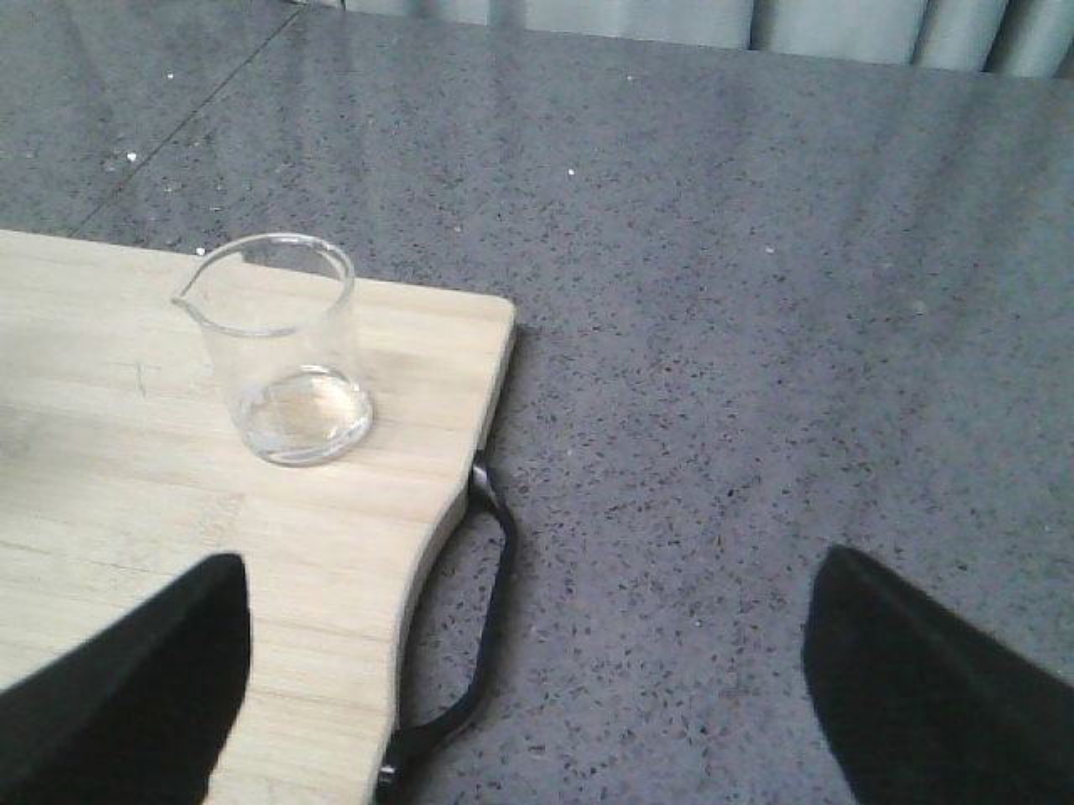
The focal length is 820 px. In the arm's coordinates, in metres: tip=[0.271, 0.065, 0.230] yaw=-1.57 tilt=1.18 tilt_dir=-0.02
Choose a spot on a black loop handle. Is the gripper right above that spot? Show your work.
Black loop handle: pixel (477, 621)
Spot straight below the gripper: below the image
Error right in the image ≈ -0.015 m
Error up in the image ≈ 0.070 m
Image right, in the arm's axes = (cos(yaw), sin(yaw)) = (cos(-1.57), sin(-1.57)) = (0.001, -1.000)
Image up, in the arm's axes = (-sin(yaw), cos(yaw)) = (1.000, 0.001)
Move = error right * image right + error up * image up = -0.015 * (0.001, -1.000) + 0.070 * (1.000, 0.001) = (0.070, 0.015) m
Target = tip + move = (0.271, 0.065) + (0.070, 0.015) = (0.341, 0.080) m
Distance to move = sqrt(0.070^2 + 0.015^2) = 0.072 m
Lined up (within 0.02 m)? 0.072 >= 0.02, so no
